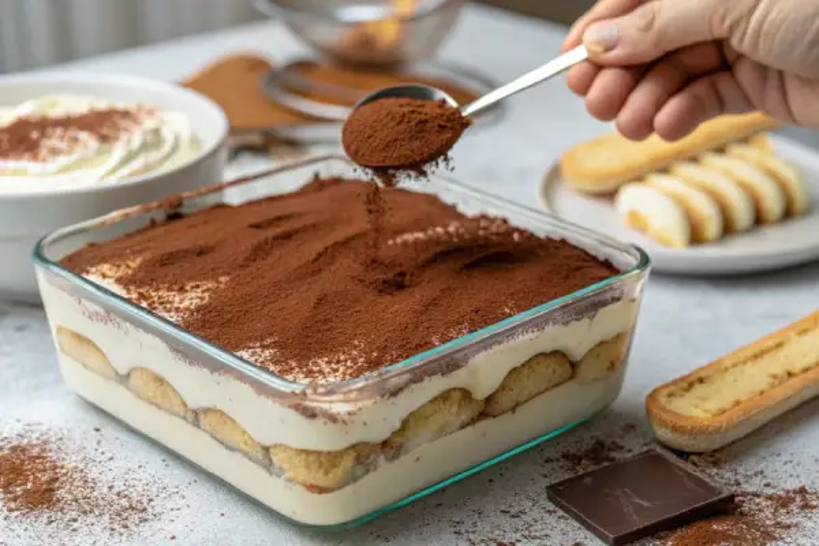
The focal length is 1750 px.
(1) closer one? the tiramisu seen at (343, 343) / the metal spoon
Answer in JSON.
Solution: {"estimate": "tiramisu"}
(2) What's the real length of the glass baking dish, longest dimension, in centimeters? Roughly is fine. Answer in JSON.
Solution: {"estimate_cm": 23}
(3) Actual length of the ladyfinger biscuit seen at (650, 153), please. In centimeters, please. Roughly is fine. Answer in JSON.
Solution: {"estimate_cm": 12}
(4) Which is nearer to the camera, would you say: the glass dish rim seen at (337, 384) or the ladyfinger biscuit seen at (650, 153)? Answer in JSON.
Solution: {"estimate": "glass dish rim"}
(5) What's the distance to the glass baking dish from the camera position, in centimeters? Roughly is fine. Answer in JSON.
Solution: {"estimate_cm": 67}
